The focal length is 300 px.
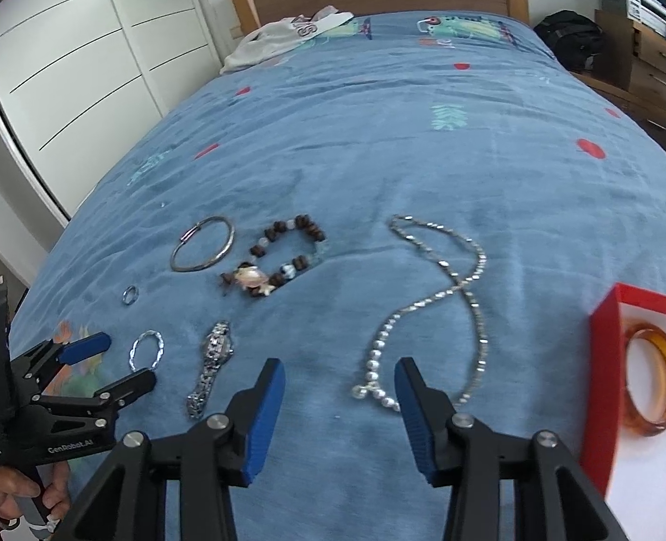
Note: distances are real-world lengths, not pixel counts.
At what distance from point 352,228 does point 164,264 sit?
0.601ft

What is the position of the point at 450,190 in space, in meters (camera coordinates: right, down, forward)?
(0.097, -0.068, 0.226)

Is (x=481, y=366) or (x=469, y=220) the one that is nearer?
(x=481, y=366)

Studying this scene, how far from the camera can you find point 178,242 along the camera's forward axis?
26.9cm

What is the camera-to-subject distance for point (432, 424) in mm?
71

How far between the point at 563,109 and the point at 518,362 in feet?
1.536

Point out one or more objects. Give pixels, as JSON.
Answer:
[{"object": "silver necklace", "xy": [482, 341]}, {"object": "red box", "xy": [599, 378]}, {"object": "amber bangle", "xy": [657, 379]}]

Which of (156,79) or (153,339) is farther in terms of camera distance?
(156,79)

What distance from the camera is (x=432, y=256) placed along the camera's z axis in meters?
0.187

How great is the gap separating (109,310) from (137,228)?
119 mm

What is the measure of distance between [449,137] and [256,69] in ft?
2.960

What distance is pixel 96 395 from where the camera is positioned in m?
0.132

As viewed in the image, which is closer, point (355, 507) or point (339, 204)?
point (355, 507)

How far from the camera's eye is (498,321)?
5.79 inches

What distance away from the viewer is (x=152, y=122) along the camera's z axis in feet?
3.582

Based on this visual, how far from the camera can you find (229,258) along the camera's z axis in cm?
23.7

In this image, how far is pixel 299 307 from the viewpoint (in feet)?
0.615

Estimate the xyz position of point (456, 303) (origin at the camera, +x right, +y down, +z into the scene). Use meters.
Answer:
(0.072, 0.019, 0.161)
